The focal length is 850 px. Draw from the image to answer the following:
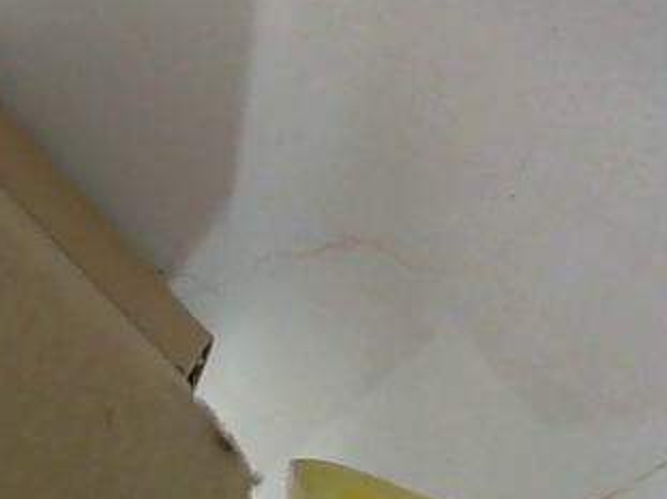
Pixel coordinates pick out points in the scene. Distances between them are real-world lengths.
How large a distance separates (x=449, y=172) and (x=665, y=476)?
0.356 feet

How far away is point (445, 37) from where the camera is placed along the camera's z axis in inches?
9.90

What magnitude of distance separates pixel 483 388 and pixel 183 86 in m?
0.129

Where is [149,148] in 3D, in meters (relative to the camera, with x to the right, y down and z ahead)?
(-0.058, -0.032, 0.259)

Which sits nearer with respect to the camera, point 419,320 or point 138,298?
point 138,298

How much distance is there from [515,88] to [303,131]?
6.3 centimetres

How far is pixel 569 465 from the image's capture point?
0.868 feet

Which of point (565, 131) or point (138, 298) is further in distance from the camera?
point (565, 131)

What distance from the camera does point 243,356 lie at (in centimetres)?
26.5

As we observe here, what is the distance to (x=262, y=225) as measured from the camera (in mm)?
260

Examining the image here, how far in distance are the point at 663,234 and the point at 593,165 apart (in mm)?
28

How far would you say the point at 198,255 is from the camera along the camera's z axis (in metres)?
0.262

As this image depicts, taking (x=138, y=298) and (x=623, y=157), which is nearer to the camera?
(x=138, y=298)

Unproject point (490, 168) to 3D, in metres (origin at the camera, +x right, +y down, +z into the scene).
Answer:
(0.045, -0.024, 0.255)

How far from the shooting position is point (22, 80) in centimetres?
25.8

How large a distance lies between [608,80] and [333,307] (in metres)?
0.103

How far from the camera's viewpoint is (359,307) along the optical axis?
0.262 metres

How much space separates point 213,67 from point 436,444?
0.134 m

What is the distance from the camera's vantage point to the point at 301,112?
256mm

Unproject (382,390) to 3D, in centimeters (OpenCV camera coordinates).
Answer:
(1.4, 4.3, 26.5)

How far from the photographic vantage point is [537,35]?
0.250 metres
